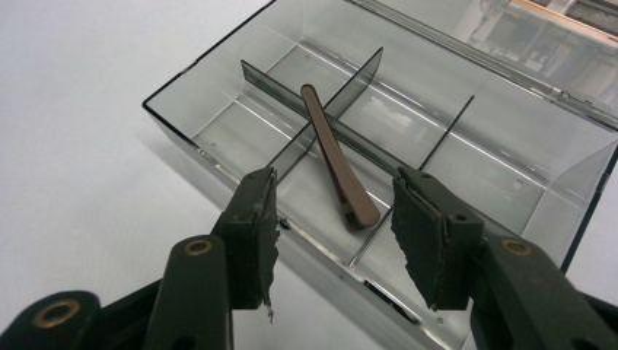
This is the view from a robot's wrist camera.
- How far away does pixel (223,72) sit from the point where this was shot? Answer in a sentence.
- The distance from the camera to pixel (223,72) is 0.181 m.
- depth of pixel (372,264)
Answer in a sentence.
- From the viewpoint of this photo, pixel (372,264) is 0.159 m away.
- From this vantage point, how far off is pixel (107,107)? Answer in a sentence.
- The image puts pixel (107,107) at a depth of 0.206 m.
